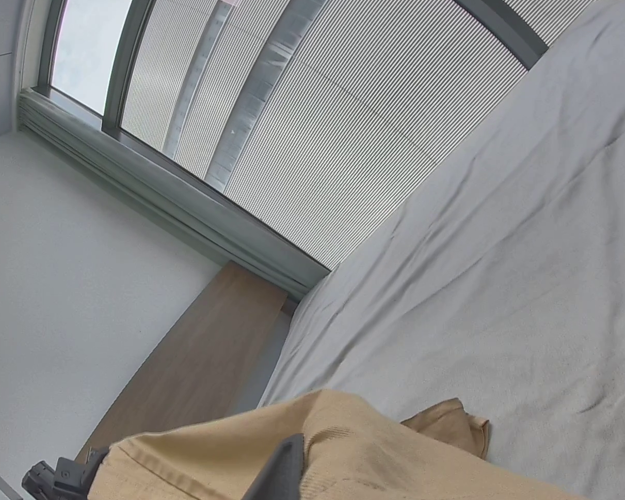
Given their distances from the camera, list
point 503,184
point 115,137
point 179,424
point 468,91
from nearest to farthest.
point 503,184 → point 179,424 → point 468,91 → point 115,137

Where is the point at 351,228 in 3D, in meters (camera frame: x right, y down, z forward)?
(0.197, -0.112, 1.375)

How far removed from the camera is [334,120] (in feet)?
3.80

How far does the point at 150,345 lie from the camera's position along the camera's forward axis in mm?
1020

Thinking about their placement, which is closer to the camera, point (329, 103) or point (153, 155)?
point (329, 103)

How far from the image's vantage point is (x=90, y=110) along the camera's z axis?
56.28 inches

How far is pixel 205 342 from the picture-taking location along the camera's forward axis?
3.545 feet

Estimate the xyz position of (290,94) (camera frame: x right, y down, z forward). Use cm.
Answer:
(-9.3, -70.4, 114.4)

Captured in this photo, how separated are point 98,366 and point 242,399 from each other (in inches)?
24.42

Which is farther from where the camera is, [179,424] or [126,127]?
[126,127]

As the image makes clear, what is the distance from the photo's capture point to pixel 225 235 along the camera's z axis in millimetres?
1394

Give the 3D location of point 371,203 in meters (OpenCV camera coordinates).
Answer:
(0.282, -0.228, 1.286)

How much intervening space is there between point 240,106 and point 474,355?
4.473 feet

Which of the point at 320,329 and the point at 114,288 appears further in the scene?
the point at 114,288

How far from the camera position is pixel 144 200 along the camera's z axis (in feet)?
4.58

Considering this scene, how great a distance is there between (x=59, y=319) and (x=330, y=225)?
53.62 inches

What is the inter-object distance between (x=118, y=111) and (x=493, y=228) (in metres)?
1.97

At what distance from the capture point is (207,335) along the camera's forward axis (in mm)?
1111

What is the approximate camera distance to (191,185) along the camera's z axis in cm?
144.5

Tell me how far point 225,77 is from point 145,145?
2.288 ft

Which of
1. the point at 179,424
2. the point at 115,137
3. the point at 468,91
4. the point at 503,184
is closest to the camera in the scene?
the point at 503,184

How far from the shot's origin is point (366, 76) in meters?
1.03

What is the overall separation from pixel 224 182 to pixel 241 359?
949mm
